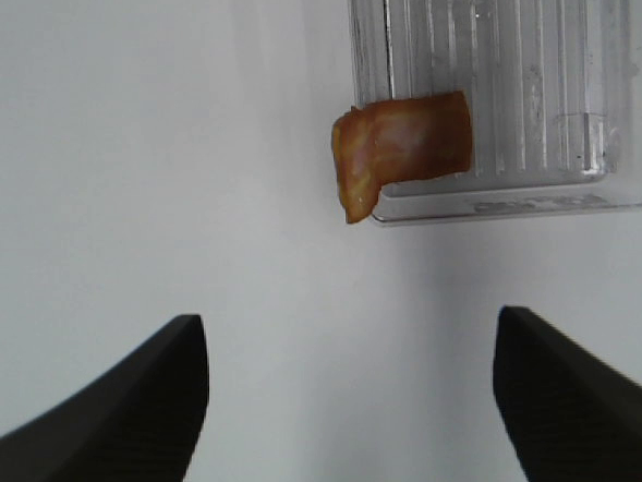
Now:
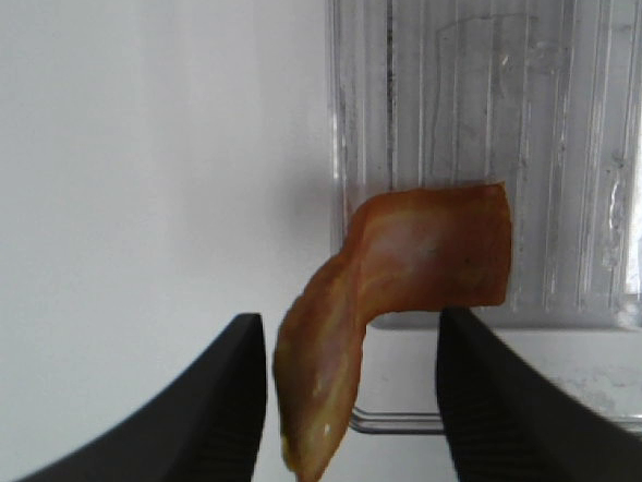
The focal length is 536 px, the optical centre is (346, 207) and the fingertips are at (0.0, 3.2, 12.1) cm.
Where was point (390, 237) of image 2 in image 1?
[393, 130]
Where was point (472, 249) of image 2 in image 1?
[446, 135]
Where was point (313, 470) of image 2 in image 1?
[355, 214]
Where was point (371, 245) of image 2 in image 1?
[380, 132]
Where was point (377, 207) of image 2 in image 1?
[383, 108]
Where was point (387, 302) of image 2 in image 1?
[394, 174]
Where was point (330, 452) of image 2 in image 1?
[363, 215]
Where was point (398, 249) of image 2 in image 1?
[399, 139]
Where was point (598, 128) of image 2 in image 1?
[518, 51]
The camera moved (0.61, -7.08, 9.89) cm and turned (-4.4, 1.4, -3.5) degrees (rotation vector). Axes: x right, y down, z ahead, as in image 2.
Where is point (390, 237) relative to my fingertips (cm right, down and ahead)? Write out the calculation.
Same point in image 1: (393, 130)
Lens distortion: small
With the camera's turn undone = (393, 130) rotated by (4.4, -1.4, 3.5) degrees = (386, 90)
Parallax in y = 90 - 237 = -147 px
Pixels from centre = 90 - 207 = -117 px
Depth = (focal length * move down - pixels from centre * move ahead) / parallax = (536 * (-7.08) - (-117) * 9.89) / (-147) = (-3794.88 - (-1157.13)) / (-147) = -2637.75 / (-147) = 17.9 cm
Right of the camera = (x - centre x) * depth / focal length = (390 - 346) * 17.9 / 536 = 1.5 cm
Down from the camera = (y - centre y) * depth / focal length = (237 - 207) * 17.9 / 536 = 1.0 cm
From the fingertips = (right, down, depth) - fingertips = (1.5, 1.0, 17.9) - (0.0, 3.2, 12.1) = (1.5, -2.2, 5.8) cm
Between the fingers? no
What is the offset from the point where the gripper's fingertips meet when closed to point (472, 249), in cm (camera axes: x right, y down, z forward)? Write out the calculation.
Same point in image 1: (446, 135)
Lens distortion: small
With the camera's turn undone = (446, 135) rotated by (4.4, -1.4, 3.5) degrees = (439, 99)
Parallax in y = 99 - 249 = -150 px
Pixels from centre = 99 - 207 = -108 px
Depth = (focal length * move down - pixels from centre * move ahead) / parallax = (536 * (-7.08) - (-108) * 9.89) / (-150) = (-3794.88 - (-1068.12)) / (-150) = -2726.76 / (-150) = 18.2 cm
Right of the camera = (x - centre x) * depth / focal length = (472 - 346) * 18.2 / 536 = 4.3 cm
Down from the camera = (y - centre y) * depth / focal length = (249 - 207) * 18.2 / 536 = 1.4 cm
From the fingertips = (right, down, depth) - fingertips = (4.3, 1.4, 18.2) - (0.0, 3.2, 12.1) = (4.3, -1.8, 6.1) cm
Between the fingers? no
